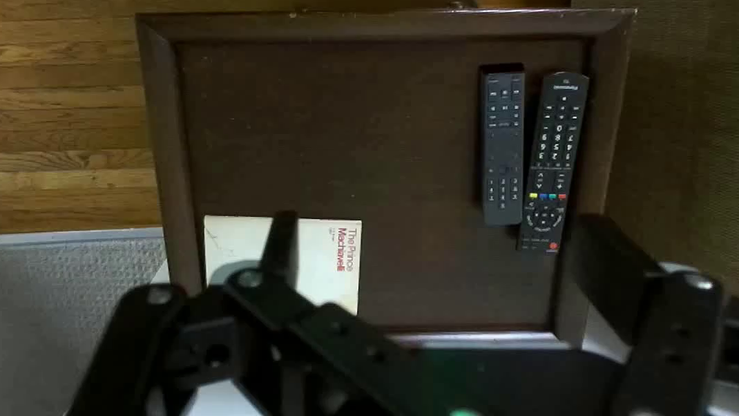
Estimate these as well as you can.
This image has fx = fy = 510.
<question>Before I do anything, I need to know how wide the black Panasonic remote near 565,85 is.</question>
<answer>4.9 centimetres</answer>
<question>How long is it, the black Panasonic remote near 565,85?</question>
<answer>20.5 centimetres</answer>
